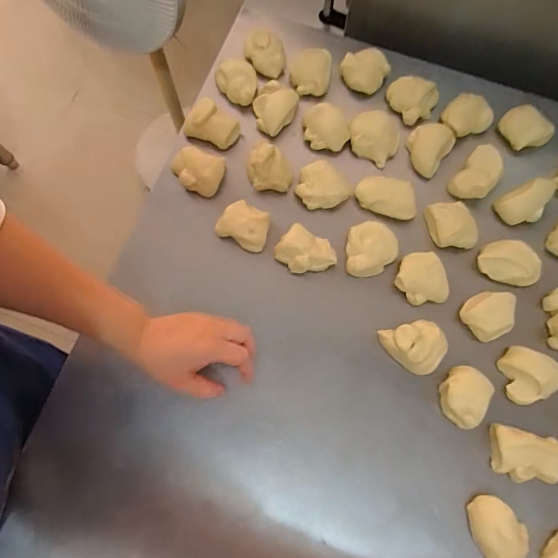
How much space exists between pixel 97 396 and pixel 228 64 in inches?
19.19

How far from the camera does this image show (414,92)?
0.609 meters

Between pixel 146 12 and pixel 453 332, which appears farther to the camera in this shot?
pixel 146 12

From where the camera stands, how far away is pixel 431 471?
19.89 inches

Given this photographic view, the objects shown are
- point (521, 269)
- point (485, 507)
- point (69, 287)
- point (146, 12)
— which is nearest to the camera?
point (69, 287)

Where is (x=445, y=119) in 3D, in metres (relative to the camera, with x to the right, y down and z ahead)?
(0.235, -0.225, 0.616)

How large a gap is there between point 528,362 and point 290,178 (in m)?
0.371

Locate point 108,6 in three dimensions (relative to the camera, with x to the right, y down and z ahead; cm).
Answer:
(-29.8, -47.7, 76.4)

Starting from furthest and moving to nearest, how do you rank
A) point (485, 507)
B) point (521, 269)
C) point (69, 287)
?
point (521, 269), point (485, 507), point (69, 287)

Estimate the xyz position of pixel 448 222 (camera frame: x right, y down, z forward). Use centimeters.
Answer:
(21.7, -7.2, 56.0)

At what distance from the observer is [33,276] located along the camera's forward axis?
40.1cm

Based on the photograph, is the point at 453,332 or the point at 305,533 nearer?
the point at 305,533

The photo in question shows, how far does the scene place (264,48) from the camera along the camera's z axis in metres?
0.628

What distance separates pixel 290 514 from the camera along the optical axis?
1.623 ft

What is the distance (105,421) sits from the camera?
536 mm

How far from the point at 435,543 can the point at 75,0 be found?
99.9 cm

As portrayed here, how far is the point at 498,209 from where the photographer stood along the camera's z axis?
0.582 metres

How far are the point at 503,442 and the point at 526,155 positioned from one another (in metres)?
0.437

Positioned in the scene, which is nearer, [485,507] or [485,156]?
[485,507]

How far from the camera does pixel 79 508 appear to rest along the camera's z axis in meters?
0.501

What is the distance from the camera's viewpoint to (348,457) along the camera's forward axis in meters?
0.518

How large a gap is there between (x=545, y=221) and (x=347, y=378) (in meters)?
0.341

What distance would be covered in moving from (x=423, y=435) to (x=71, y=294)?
16.61 inches
